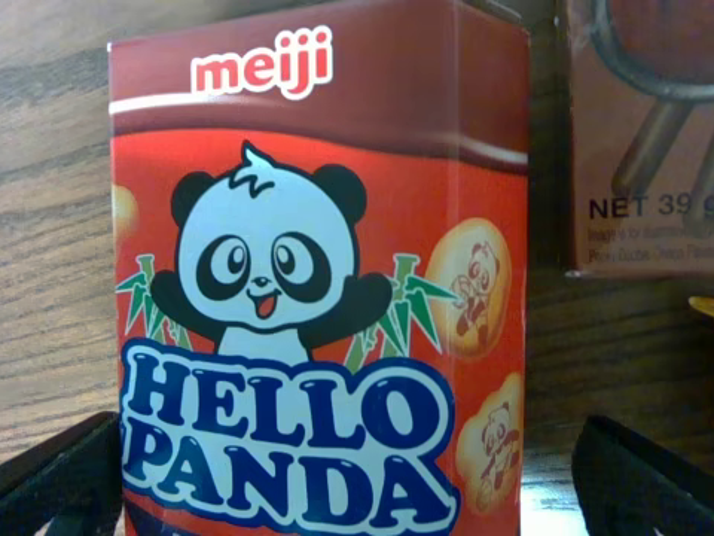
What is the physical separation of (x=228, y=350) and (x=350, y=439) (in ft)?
0.078

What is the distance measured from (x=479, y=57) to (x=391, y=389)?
0.165ft

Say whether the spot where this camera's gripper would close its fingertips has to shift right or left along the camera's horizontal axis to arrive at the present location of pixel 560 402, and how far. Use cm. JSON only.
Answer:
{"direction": "right", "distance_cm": 4.6}

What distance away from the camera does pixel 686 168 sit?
0.075 meters

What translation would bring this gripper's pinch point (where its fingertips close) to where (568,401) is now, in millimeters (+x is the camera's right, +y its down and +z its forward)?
(48, -5, 8)

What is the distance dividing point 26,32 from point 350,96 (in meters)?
0.119

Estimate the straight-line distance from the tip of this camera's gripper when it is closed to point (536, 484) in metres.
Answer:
0.045

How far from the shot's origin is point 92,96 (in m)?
0.129

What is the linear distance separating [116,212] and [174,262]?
0.048ft

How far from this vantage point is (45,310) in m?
0.137

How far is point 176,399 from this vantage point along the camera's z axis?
80 mm

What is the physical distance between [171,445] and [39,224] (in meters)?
0.092

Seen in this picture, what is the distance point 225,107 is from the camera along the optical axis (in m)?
0.076

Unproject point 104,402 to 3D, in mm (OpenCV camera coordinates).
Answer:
(-71, 38, 133)

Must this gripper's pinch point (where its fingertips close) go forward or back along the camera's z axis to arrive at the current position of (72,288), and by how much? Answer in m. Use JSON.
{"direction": "forward", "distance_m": 0.039}

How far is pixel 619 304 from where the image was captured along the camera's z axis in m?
0.100

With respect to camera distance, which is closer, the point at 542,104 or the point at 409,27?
the point at 409,27

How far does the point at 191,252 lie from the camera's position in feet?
0.257

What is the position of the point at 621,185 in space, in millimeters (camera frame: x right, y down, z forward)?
(42, -13, 78)

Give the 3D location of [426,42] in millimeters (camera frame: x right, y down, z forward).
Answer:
(10, -32, 69)

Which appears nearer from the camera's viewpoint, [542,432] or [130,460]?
[130,460]

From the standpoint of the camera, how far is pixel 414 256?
0.230 ft

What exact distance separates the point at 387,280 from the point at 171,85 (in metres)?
0.047

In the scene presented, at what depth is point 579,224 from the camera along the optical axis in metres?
0.080

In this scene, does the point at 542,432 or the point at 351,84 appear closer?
the point at 351,84
